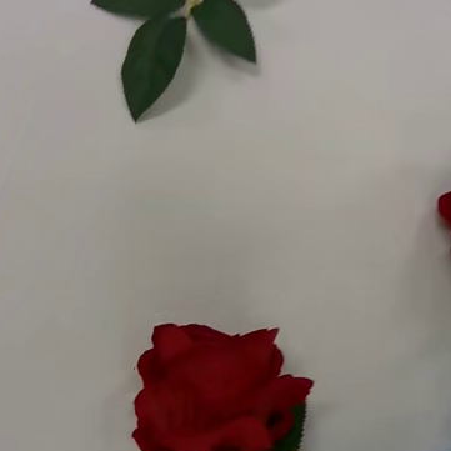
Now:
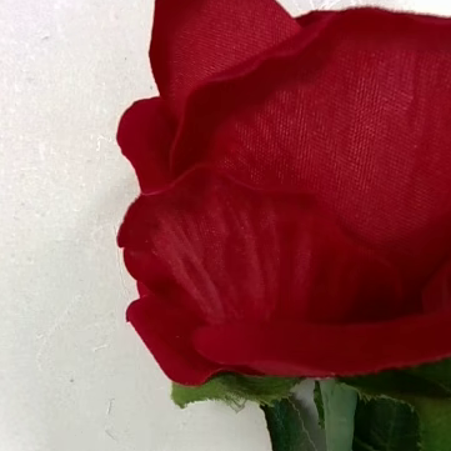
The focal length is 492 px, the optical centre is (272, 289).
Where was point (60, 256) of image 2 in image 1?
[99, 410]
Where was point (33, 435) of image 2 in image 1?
out of view
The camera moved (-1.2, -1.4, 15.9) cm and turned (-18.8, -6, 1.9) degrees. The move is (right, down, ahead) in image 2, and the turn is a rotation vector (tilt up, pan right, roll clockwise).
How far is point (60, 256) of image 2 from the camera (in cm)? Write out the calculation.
Match in image 1: (99, 410)
Lens distortion: small
With the camera's turn undone = (99, 410) rotated by (18.8, 6, -1.9) degrees = (160, 249)
Shift in x = 160 - 60 = 100 px
Pixels from centre = 160 - 272 = -112 px
Depth = (focal length · move right - pixels from centre · move ahead) / shift = (492 · (-1.2) - (-112) · 15.9) / 100 = (-590.4 - (-1780.8)) / 100 = 1190.4 / 100 = 11.9 cm
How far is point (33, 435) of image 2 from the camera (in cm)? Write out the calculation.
Match in image 1: out of view, so can't triangulate
Depth by eye ≈ 12.5 cm
